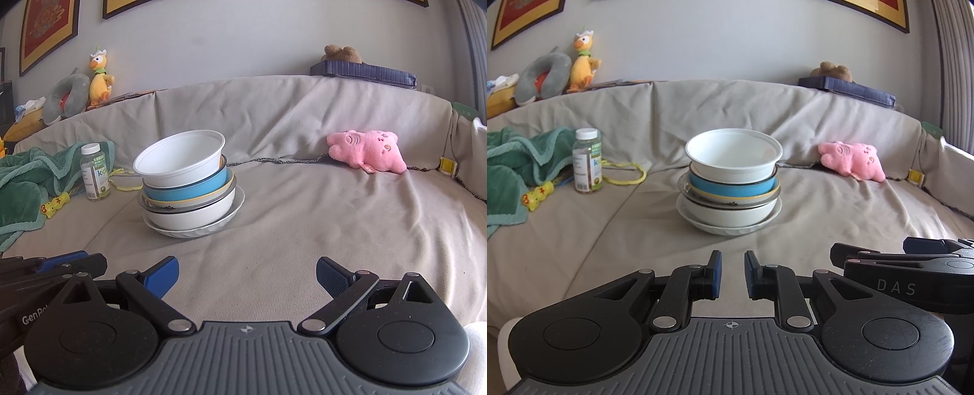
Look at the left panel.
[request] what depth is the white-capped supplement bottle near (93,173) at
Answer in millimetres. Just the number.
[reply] 528
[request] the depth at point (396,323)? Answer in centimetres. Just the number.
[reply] 5.0
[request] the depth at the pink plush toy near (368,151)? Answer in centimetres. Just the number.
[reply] 56.7
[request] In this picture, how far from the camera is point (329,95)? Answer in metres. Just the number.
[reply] 0.621
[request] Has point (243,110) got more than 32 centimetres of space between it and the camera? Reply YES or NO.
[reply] YES
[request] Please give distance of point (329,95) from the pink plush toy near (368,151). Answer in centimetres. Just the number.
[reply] 21.8
